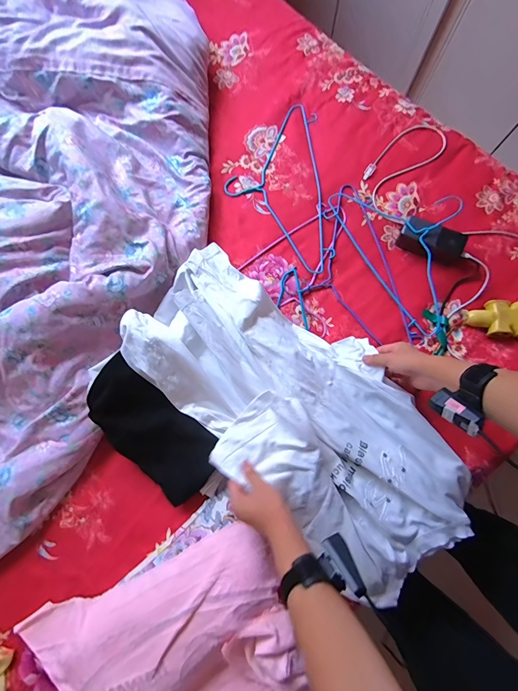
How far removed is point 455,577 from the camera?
2.387 feet

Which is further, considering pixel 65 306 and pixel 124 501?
pixel 124 501

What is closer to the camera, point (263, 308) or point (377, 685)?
point (377, 685)

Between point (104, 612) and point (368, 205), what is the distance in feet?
3.122

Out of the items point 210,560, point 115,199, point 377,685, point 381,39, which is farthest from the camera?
point 381,39

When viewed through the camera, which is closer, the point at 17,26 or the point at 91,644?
the point at 91,644

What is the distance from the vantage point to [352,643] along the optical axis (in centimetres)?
33.1

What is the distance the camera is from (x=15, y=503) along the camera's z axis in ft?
1.951

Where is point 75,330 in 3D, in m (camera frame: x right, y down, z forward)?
(-0.334, -0.028, 0.597)

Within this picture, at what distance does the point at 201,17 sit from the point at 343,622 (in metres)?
1.294

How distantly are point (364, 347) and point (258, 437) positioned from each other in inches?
10.44

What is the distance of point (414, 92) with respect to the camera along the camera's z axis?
1316 millimetres

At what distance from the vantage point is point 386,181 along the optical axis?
2.406ft

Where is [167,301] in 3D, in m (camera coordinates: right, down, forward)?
(-0.181, -0.087, 0.644)

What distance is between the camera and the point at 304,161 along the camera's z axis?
0.766 meters

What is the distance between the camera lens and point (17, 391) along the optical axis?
23.83 inches

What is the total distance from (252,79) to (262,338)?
664 mm

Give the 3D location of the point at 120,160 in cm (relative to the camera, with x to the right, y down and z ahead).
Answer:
(-29.1, -39.0, 69.1)

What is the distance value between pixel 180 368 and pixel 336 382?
303mm

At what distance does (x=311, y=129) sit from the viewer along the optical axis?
0.785 m

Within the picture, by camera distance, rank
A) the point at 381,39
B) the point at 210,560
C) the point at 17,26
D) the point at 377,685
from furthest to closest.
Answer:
the point at 381,39 → the point at 17,26 → the point at 210,560 → the point at 377,685

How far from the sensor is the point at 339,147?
29.43 inches

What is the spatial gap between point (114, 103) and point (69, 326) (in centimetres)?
52.2
